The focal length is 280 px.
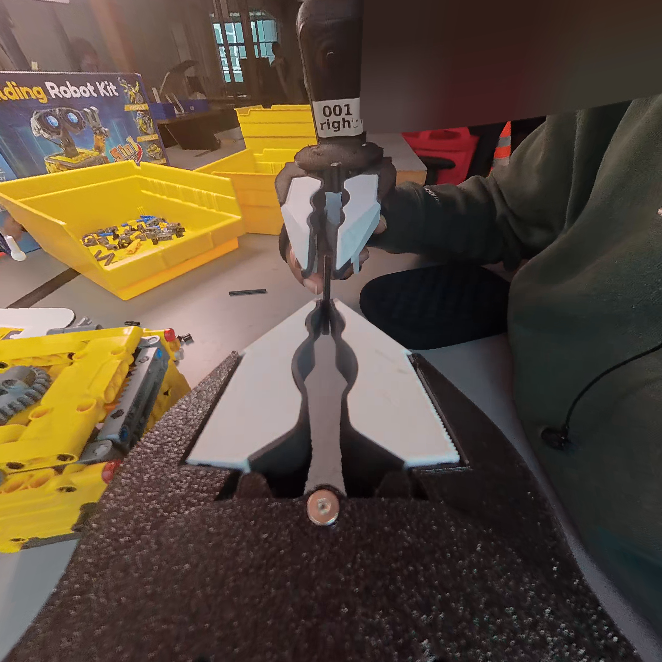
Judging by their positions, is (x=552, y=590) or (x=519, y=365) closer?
(x=552, y=590)

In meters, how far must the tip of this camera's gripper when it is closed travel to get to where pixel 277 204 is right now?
0.372

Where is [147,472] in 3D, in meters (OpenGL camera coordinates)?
(-0.040, -0.031, -0.061)

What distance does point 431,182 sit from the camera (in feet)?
3.305

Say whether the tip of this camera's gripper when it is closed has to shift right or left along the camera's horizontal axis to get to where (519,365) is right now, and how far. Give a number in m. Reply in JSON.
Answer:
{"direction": "right", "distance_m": 0.149}

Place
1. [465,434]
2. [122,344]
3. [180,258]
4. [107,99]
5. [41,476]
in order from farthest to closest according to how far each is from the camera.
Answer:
[107,99], [180,258], [122,344], [41,476], [465,434]

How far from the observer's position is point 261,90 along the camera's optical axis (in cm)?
400.6

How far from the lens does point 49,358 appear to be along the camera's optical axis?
5.43 inches

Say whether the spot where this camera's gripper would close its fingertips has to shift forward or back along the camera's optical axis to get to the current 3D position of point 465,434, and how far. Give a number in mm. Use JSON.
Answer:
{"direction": "back", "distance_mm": 83}

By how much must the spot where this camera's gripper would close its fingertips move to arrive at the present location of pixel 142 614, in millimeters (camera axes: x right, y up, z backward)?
(-27, -55, 113)

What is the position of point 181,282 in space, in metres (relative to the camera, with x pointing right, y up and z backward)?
(-0.207, 0.067, -0.384)

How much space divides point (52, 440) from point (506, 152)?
193.7 cm

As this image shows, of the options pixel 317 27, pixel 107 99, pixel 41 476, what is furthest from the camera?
pixel 107 99

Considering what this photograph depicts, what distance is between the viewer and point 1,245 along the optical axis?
44.4 cm

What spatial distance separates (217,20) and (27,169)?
5.102 m

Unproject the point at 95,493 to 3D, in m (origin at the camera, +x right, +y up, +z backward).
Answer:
(-0.089, -0.062, -0.105)

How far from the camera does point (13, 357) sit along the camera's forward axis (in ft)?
0.443

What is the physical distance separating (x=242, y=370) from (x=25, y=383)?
0.106 metres

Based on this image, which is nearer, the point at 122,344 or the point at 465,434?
the point at 465,434

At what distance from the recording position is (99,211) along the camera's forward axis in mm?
501

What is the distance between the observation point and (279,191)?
0.674ft

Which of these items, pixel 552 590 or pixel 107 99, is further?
pixel 107 99

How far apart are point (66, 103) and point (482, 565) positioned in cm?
71.6

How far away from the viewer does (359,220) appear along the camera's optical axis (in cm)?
17.4

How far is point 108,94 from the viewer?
48.0 centimetres

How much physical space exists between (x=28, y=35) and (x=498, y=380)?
81.3 centimetres

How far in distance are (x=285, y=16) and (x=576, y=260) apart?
232.69 inches
